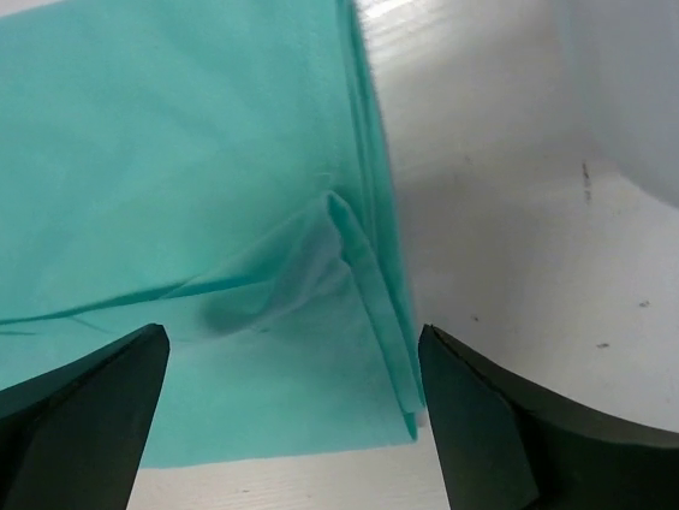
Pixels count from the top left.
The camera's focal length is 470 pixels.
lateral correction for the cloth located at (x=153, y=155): Left 2 inches
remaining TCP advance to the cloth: 3 inches
